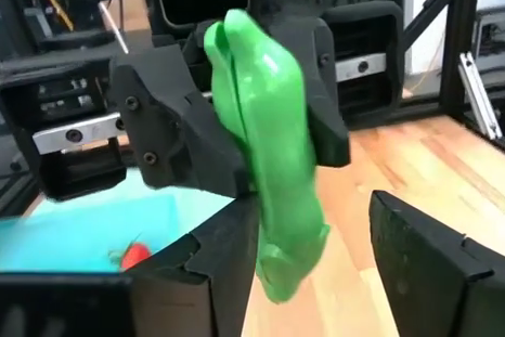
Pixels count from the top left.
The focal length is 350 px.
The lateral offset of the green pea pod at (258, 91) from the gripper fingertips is 1.7 centimetres left.
